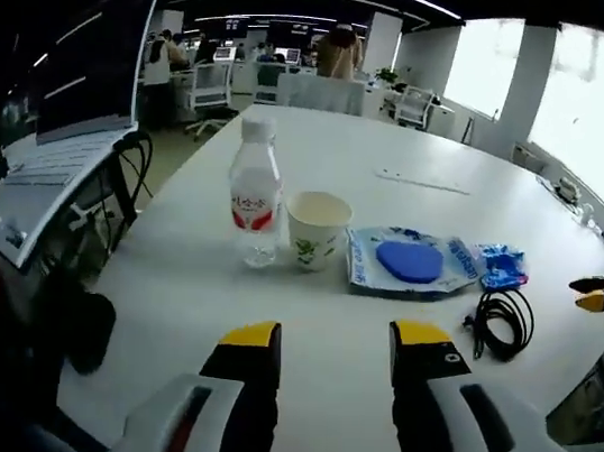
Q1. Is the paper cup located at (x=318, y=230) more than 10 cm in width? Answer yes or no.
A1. No

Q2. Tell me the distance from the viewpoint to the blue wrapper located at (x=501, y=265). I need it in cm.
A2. I'd estimate 34.6 cm.

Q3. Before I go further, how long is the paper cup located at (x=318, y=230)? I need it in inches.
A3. Around 3.7 in, longest side.

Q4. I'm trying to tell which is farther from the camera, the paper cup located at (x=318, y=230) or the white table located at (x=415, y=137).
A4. It would be the white table.

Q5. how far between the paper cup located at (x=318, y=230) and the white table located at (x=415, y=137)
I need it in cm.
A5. About 89.0 cm, straight-line.

